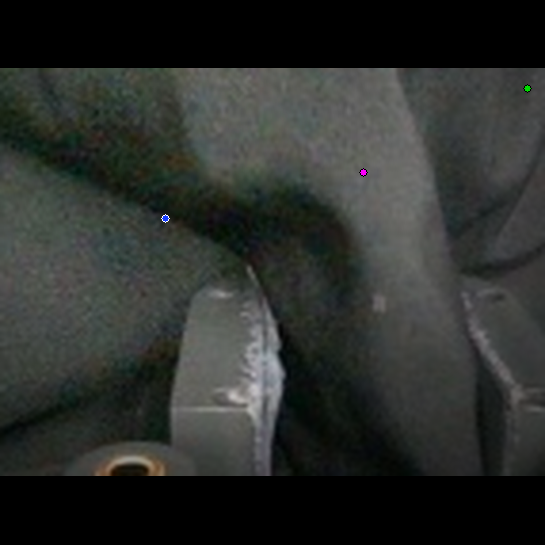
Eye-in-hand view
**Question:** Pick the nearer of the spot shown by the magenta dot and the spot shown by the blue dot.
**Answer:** the spot shown by the magenta dot

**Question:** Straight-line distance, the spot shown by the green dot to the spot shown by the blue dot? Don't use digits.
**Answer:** two inches

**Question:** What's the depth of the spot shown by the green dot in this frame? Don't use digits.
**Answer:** four inches

